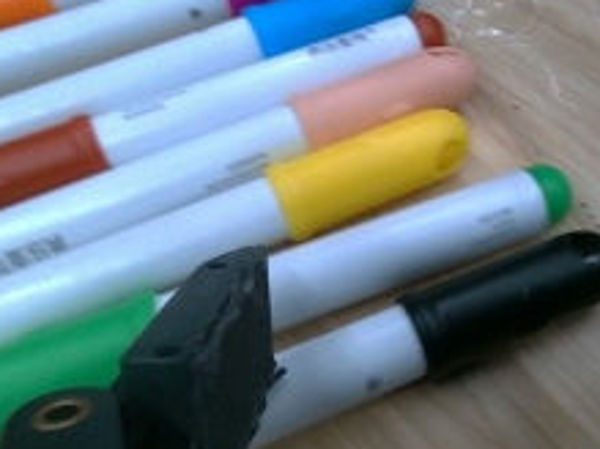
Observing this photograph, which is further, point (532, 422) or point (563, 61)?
point (563, 61)

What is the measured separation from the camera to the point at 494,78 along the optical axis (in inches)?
6.20

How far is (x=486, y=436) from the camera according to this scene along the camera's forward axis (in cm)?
11.0

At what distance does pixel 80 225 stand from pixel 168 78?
4.3cm

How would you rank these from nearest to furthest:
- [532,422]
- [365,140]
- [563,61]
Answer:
[532,422]
[365,140]
[563,61]

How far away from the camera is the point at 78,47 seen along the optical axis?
6.27 inches

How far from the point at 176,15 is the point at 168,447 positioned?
0.414 ft

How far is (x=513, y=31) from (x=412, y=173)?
0.068 meters

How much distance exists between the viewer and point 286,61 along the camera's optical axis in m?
0.147

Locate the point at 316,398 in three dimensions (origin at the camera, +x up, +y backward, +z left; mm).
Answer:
(-32, -109, -3)

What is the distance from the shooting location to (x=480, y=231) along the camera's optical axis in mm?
120

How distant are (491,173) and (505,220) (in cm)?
2.4

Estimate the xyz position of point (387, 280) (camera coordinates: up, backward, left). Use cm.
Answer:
(-1.1, -12.0, -1.8)

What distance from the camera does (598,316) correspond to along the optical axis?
0.392ft

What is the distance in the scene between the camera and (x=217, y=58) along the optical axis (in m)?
0.153

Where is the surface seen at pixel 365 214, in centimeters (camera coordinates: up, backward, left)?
(0.2, -13.6, -1.5)

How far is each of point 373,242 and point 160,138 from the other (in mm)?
55

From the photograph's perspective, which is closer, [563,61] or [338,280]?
[338,280]

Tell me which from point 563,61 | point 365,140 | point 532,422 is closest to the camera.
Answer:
point 532,422

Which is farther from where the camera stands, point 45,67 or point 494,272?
point 45,67

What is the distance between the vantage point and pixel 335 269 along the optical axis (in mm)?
118

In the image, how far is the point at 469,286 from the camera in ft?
0.362
